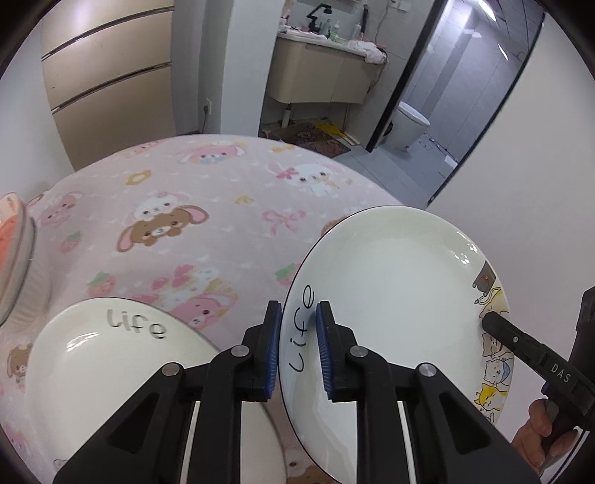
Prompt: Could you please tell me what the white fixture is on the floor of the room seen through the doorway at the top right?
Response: It is a white toilet.

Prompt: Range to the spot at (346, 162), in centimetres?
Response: 161 cm

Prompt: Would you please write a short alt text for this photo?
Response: A black gripper holds a white plate with cartoon animals on its rim above a table with a pastel cartoon-patterned cloth.

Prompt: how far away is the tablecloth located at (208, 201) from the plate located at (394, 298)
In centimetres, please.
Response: 20 cm

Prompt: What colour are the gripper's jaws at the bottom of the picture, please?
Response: Mostly black

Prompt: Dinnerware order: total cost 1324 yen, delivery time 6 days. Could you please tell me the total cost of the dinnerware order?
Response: The total cost of the dinnerware order is 1324 yen.

